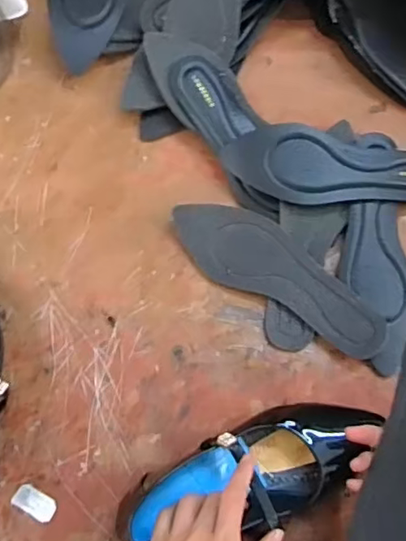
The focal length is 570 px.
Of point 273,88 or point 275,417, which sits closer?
point 275,417

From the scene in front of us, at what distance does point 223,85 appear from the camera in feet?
1.974

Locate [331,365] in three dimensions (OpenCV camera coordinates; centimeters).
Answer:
(12.4, 9.1, 54.0)

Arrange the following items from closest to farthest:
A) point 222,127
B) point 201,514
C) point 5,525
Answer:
1. point 201,514
2. point 5,525
3. point 222,127

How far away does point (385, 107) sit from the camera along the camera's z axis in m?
0.614

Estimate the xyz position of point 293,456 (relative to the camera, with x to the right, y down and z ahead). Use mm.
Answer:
(83, 170, 511)

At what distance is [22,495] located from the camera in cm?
52.4

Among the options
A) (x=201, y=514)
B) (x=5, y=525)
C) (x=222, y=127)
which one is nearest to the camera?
(x=201, y=514)

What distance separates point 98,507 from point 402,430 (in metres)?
0.279

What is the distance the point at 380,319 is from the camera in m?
0.517

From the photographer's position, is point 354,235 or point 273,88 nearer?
point 354,235

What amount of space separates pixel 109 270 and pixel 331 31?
35.9 centimetres

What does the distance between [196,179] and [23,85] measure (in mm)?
223

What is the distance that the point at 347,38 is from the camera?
0.628 meters

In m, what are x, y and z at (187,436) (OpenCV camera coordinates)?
(-0.014, 0.156, 0.532)

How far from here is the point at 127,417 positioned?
53.8cm

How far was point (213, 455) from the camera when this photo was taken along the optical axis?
1.667ft

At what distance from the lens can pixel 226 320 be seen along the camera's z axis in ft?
1.838

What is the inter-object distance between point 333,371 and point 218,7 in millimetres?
391

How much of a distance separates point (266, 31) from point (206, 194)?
210 millimetres

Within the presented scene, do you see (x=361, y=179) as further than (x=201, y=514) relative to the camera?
Yes

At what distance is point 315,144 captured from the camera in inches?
22.51
